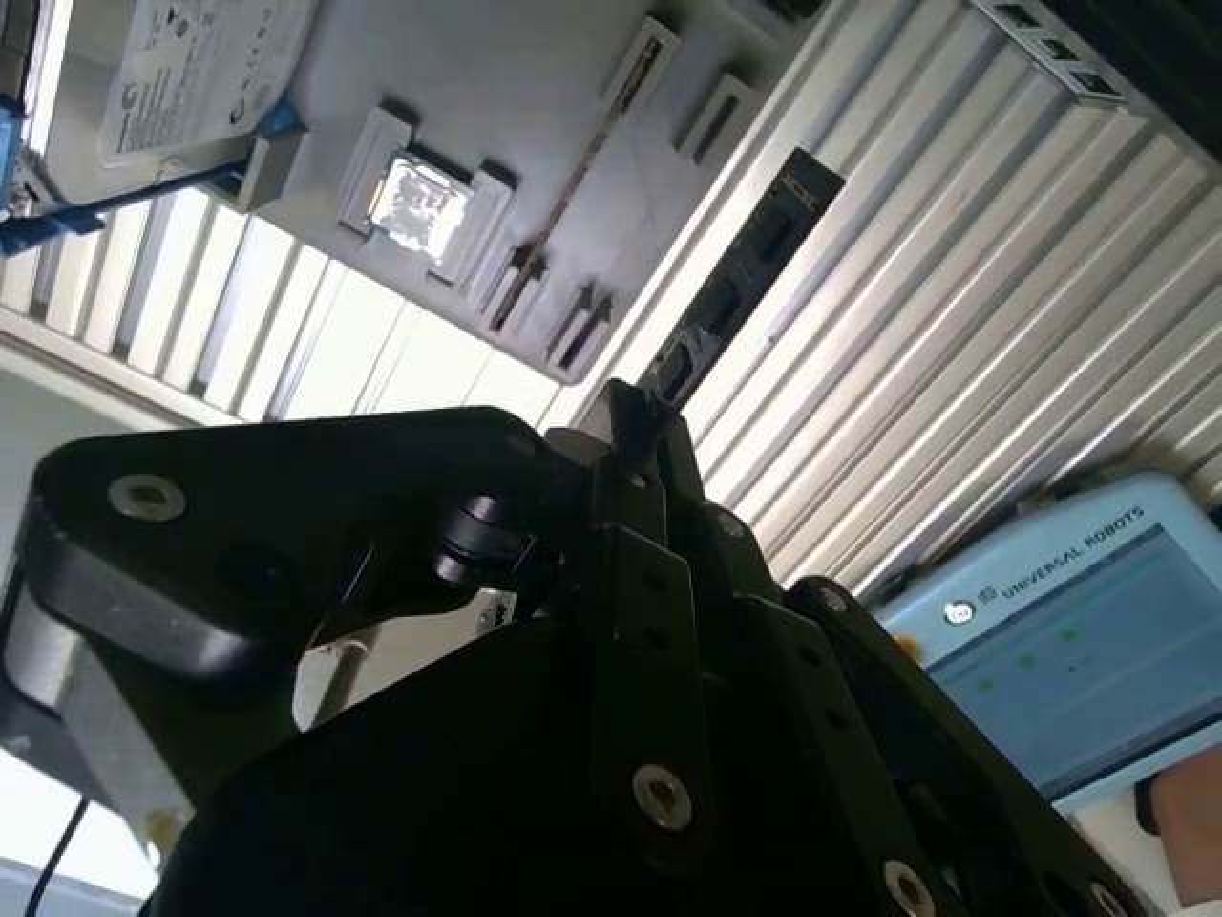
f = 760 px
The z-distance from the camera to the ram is 5.3in.
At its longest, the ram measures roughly 2.0in.
